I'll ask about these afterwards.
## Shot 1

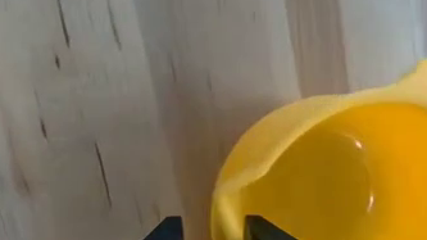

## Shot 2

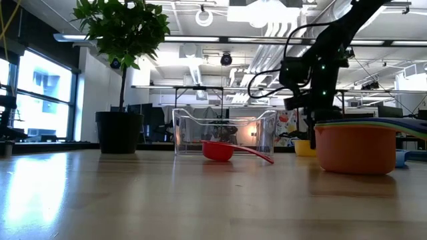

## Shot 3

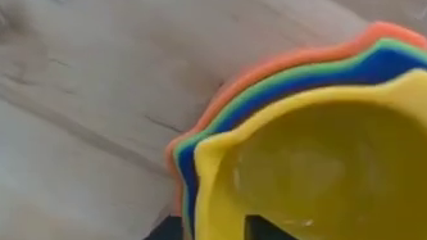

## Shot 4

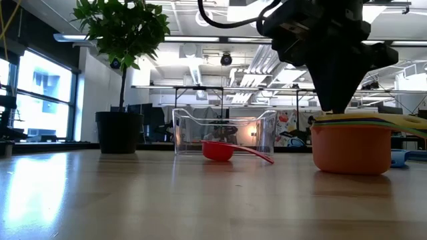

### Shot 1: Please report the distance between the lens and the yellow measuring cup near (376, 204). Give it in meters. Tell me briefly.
It's about 0.131 metres away.

